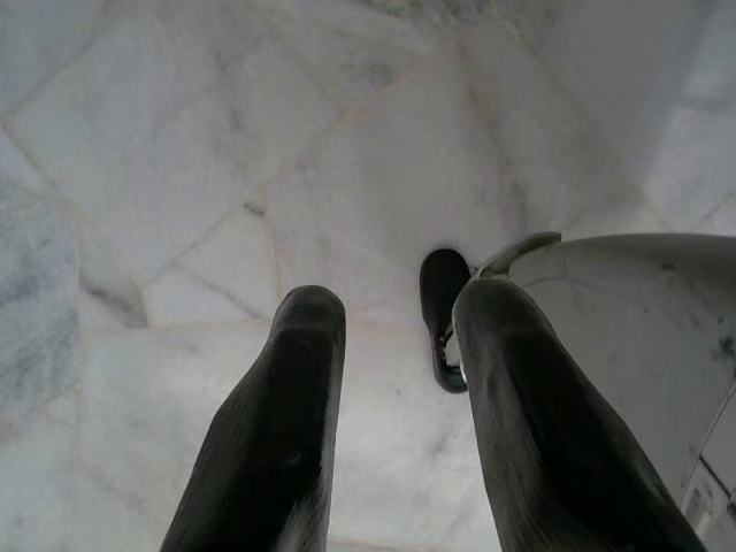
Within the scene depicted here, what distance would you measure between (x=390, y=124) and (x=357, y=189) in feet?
0.318

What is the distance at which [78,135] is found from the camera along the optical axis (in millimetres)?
661

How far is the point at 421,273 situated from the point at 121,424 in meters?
0.494

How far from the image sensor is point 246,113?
642 millimetres

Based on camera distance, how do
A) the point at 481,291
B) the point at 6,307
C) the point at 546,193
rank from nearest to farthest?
the point at 481,291
the point at 546,193
the point at 6,307

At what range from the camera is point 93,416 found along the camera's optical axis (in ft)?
2.260

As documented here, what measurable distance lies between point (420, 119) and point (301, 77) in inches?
6.69

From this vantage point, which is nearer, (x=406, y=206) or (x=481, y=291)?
(x=481, y=291)

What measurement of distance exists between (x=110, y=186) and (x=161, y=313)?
19.3cm

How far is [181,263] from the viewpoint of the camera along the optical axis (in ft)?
2.177

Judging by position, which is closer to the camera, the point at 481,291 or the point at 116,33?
the point at 481,291

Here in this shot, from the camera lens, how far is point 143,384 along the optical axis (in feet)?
2.232

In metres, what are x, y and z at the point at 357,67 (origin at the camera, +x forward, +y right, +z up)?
(0.630, -0.019, 0.274)

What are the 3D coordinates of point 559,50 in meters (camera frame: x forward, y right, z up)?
(0.618, 0.249, 0.292)

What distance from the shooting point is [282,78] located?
2.085ft

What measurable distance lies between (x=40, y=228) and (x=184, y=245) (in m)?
0.217

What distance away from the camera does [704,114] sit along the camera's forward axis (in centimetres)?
61.5

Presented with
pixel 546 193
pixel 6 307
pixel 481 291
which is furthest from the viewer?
pixel 6 307

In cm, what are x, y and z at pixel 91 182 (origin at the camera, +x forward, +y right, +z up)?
(66.5, -39.9, 12.6)

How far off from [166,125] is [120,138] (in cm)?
7.0

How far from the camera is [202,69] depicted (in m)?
0.642

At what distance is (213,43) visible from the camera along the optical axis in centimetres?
63.9

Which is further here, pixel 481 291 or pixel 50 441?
pixel 50 441
